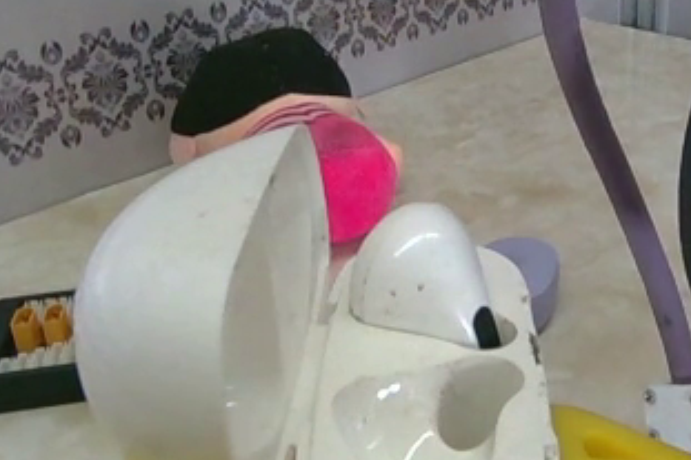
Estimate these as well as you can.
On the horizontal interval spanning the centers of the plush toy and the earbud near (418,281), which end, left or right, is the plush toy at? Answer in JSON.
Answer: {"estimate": "left"}
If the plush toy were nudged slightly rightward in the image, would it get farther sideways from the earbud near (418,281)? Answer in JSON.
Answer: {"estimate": "no"}
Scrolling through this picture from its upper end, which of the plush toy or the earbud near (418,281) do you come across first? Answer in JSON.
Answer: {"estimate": "the plush toy"}
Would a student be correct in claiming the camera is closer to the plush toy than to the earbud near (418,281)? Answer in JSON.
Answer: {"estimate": "no"}
